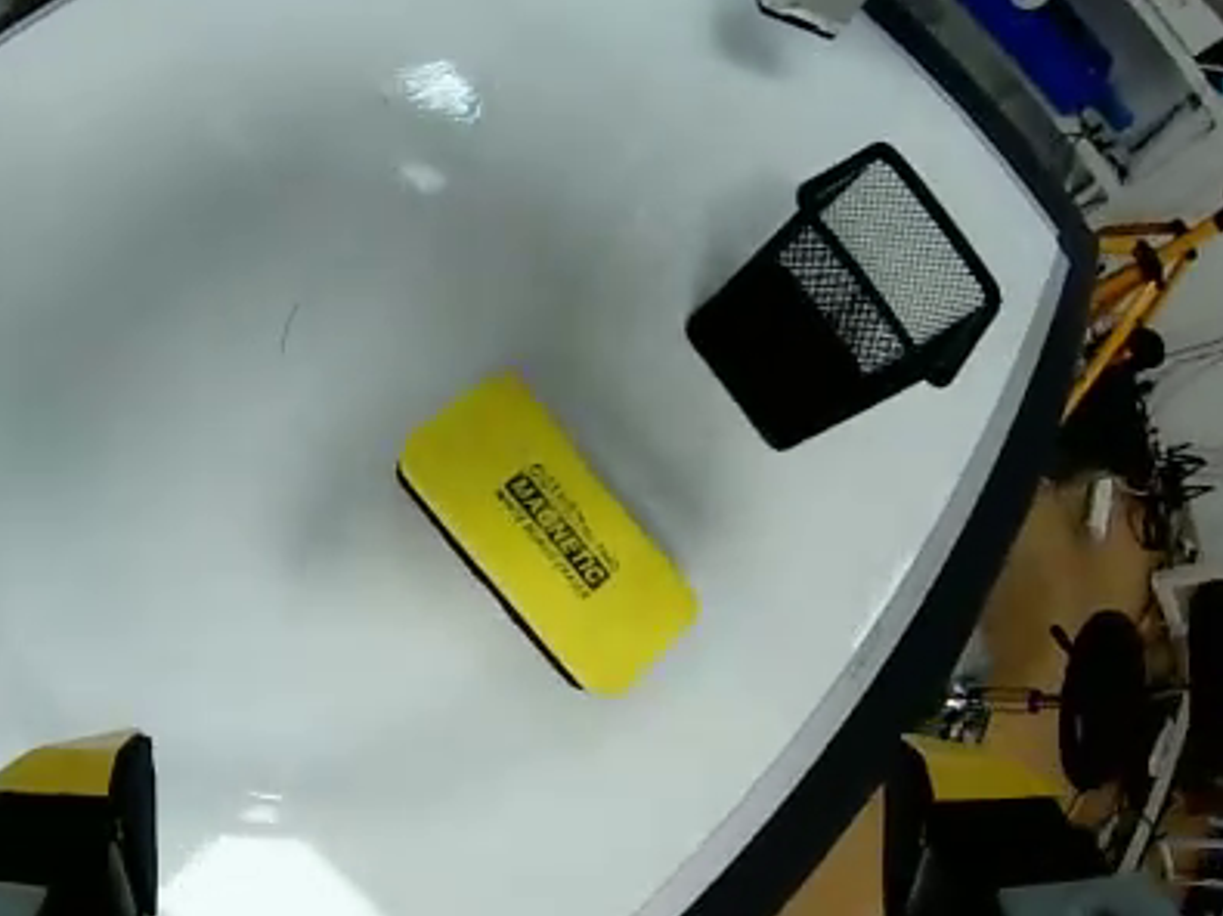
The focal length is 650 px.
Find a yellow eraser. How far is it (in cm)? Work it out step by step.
Location: (493, 468)
Edge pixels: (444, 411), (650, 662)
Size in pixels = sqrt((650 - 444)**2 + (662 - 411)**2) = 325 px
Physical size ~ 10.9 cm
Depth = focal length * physical size / size in pixels = 650 * 10.9 / 325 = 21.8 cm
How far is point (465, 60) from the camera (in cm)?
28.9
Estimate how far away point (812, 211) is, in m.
0.180
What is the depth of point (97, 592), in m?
0.196
